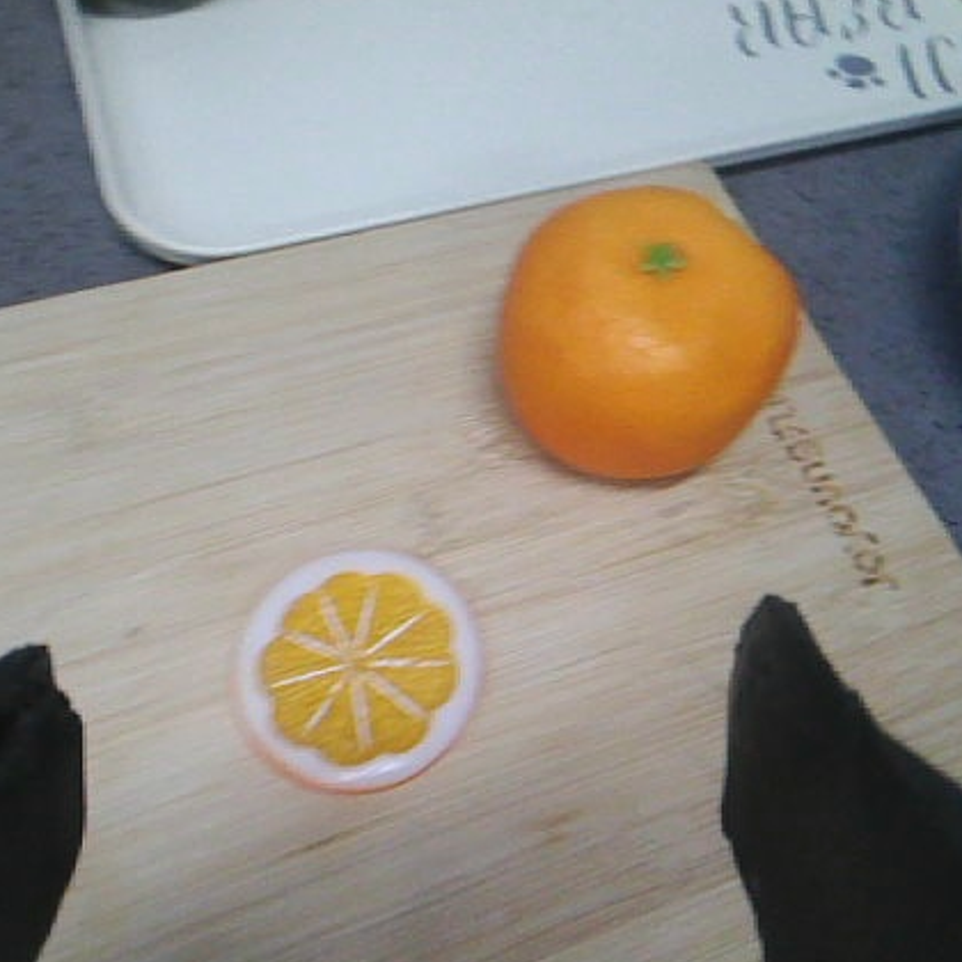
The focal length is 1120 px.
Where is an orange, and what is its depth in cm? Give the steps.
Location: (647, 342)
Edge pixels: (543, 445), (732, 218)
Size in the image = √((732 - 543)² + (445 - 218)²) = 295 px
Actual size ≈ 7.2 cm
Depth = focal length × actual size / size in the image = 1120 × 7.2 / 295 = 27.3 cm
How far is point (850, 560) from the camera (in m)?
0.29
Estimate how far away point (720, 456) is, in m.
0.30
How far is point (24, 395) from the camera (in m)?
0.29
